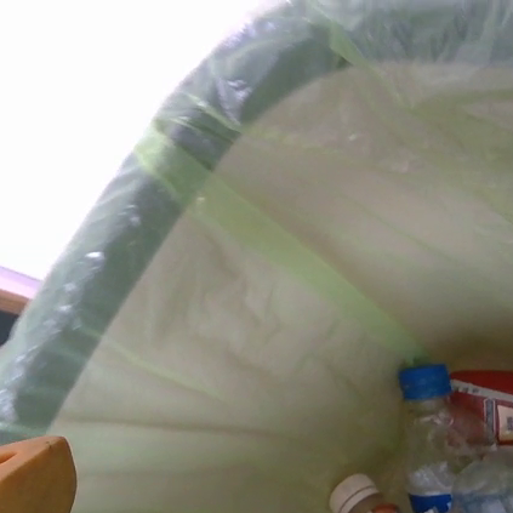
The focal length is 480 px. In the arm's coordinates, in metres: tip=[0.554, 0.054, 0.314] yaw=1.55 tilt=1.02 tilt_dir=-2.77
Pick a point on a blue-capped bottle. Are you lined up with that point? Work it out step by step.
Blue-capped bottle: pixel (431, 419)
Where the gripper would land if lowered straight down: (511, 494)
Error right in the picture ≈ -0.038 m
Error up in the picture ≈ 0.043 m
Picture right, in the arm's axes = (cos(yaw), sin(yaw)) = (cos(1.55), sin(1.55)) = (0.021, 1.000)
Picture up, in the arm's axes = (-sin(yaw), cos(yaw)) = (-1.000, 0.021)
Move = error right × picture right + error up × picture up = -0.038 × (0.021, 1.000) + 0.043 × (-1.000, 0.021) = (-0.044, -0.037) m
Goal = tip + move = (0.554, 0.054) + (-0.044, -0.037) = (0.510, 0.017) m
Distance to move = √((-0.044)² + (-0.037)²) = 0.057 m
Lined up (within 0.02 m)? 0.057 ≥ 0.02, so no
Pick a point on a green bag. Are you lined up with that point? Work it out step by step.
Green bag: pixel (275, 255)
Where the gripper would land if lowered straight down: (511, 494)
Error right in the picture ≈ -0.044 m
Error up in the picture ≈ 0.083 m
Picture right, in the arm's axes = (cos(yaw), sin(yaw)) = (cos(1.55), sin(1.55)) = (0.021, 1.000)
Picture up, in the arm's axes = (-sin(yaw), cos(yaw)) = (-1.000, 0.021)
Move = error right × picture right + error up × picture up = -0.044 × (0.021, 1.000) + 0.083 × (-1.000, 0.021) = (-0.084, -0.042) m
Goal = tip + move = (0.554, 0.054) + (-0.084, -0.042) = (0.470, 0.012) m
Distance to move = √((-0.084)² + (-0.042)²) = 0.094 m
Lined up (within 0.02 m)? 0.094 ≥ 0.02, so no
